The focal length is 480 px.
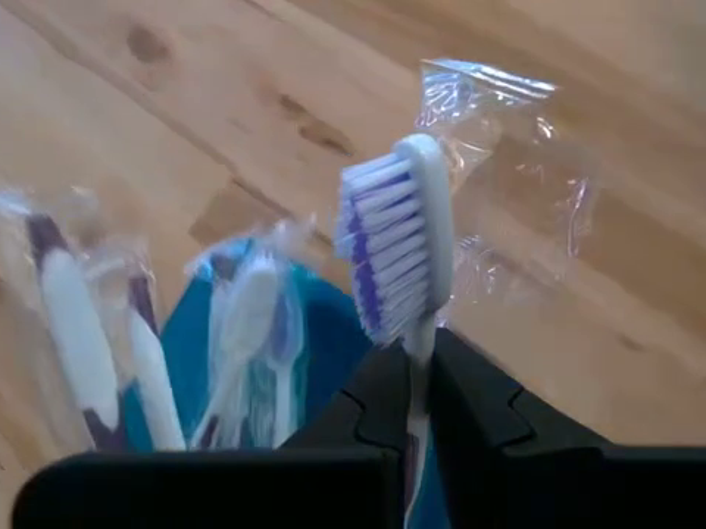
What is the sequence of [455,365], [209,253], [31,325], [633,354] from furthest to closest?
[31,325], [209,253], [633,354], [455,365]

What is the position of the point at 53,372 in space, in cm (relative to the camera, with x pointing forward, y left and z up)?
(25.3, 15.6, -5.6)

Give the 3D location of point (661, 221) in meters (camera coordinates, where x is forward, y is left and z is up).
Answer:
(0.188, -0.126, 0.018)

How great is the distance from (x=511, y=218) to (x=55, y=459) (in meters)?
0.25

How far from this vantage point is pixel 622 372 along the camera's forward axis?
0.18 m

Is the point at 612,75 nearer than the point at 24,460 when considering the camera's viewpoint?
Yes

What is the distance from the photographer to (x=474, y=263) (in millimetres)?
205

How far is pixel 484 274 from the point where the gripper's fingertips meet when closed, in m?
0.10

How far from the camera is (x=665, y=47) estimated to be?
0.656 feet

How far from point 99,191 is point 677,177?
0.28 m

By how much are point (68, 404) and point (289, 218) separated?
149 mm

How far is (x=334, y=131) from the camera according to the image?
0.772ft

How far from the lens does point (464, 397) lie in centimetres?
7.0

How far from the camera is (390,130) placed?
22.7 cm

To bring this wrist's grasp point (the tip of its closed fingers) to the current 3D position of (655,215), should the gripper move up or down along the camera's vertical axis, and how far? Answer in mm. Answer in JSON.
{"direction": "up", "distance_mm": 39}

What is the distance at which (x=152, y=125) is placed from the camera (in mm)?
266

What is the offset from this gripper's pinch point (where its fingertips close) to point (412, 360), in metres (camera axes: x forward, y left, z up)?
(-0.019, 0.004, 0.000)

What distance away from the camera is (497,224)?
205 mm

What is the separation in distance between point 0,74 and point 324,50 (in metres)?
0.22

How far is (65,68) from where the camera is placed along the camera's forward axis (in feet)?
0.96

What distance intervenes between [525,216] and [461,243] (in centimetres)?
3.0

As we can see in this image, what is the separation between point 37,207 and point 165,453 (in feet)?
0.97

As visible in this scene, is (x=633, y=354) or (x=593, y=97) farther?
(x=593, y=97)

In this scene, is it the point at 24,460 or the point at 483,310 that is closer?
the point at 483,310

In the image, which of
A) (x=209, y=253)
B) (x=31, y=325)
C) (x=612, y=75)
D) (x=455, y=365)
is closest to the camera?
(x=455, y=365)

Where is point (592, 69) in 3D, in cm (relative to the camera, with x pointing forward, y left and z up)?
(20.7, -10.7, 8.7)

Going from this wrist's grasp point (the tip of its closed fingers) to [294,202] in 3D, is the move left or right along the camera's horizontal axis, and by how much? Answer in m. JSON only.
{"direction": "left", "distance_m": 0.044}
